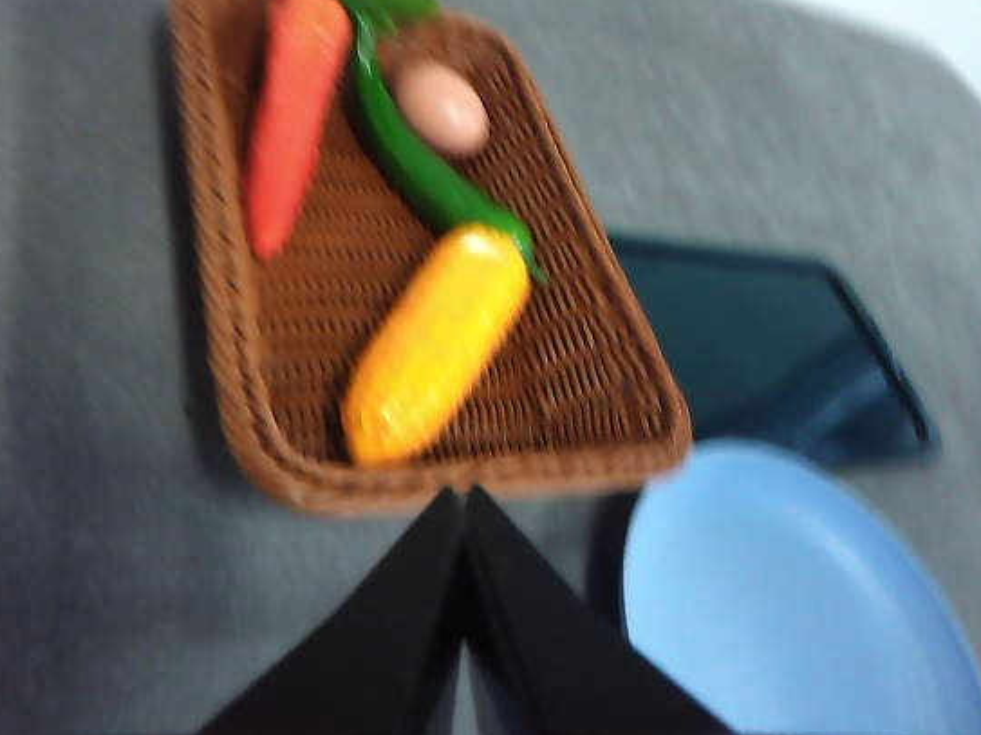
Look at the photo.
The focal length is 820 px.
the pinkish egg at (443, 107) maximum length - 2.5 in.
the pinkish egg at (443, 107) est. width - 1.6 in.
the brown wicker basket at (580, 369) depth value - 15.2 in.
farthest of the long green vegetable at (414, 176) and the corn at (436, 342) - The long green vegetable.
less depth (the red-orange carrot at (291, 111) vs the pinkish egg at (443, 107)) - The red-orange carrot.
